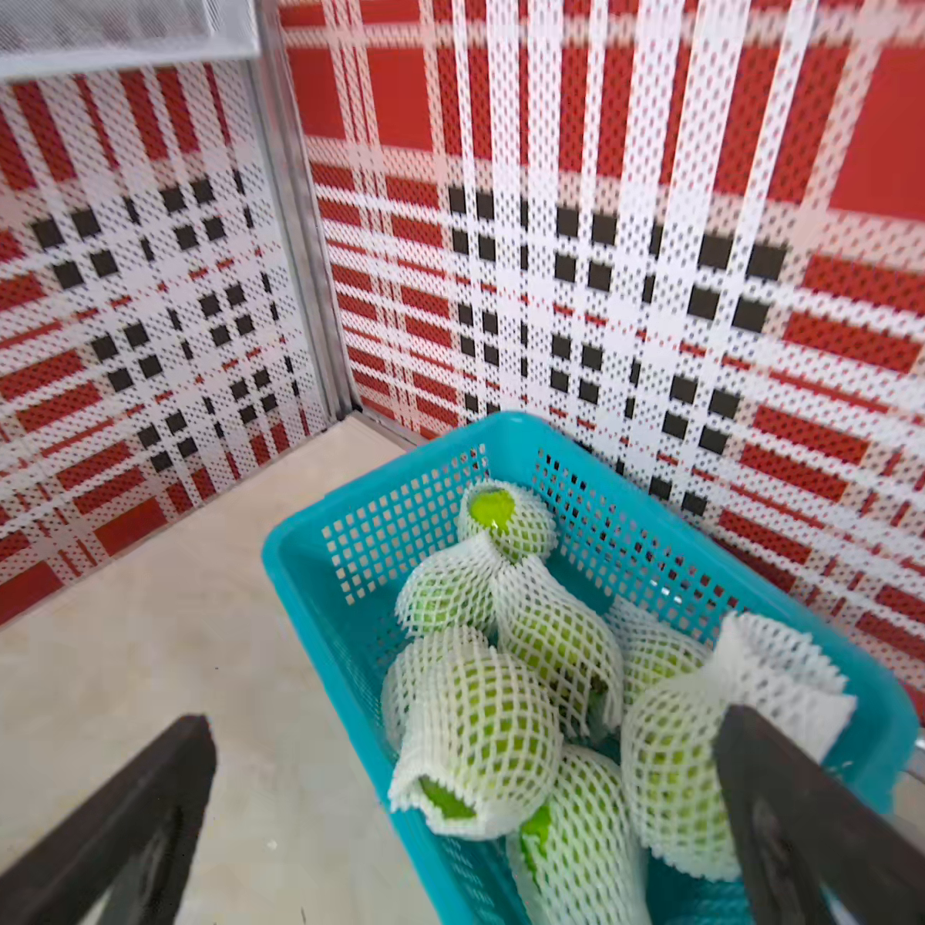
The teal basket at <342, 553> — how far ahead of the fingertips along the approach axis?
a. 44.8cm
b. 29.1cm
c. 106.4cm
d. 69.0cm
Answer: b
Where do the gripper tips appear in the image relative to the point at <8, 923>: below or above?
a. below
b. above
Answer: b
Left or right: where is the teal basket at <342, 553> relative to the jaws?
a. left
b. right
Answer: a
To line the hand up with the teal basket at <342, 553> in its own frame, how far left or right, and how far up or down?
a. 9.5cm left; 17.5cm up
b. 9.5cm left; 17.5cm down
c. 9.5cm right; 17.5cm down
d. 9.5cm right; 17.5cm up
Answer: b
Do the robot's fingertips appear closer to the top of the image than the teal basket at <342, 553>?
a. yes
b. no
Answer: b
